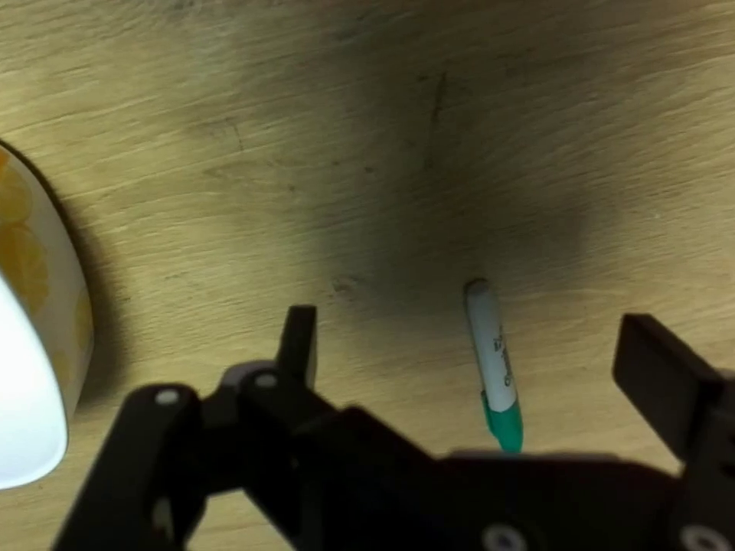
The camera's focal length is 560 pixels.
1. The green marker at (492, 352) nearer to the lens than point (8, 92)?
Nope
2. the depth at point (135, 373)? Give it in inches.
I'd say 12.3 inches.
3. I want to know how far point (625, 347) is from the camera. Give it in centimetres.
The camera is 15.7 centimetres from point (625, 347).
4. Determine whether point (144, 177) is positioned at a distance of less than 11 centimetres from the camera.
Nope
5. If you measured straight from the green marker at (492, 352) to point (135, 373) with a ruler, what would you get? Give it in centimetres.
19.9 centimetres
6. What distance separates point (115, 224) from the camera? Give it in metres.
I'd estimate 0.256 metres.
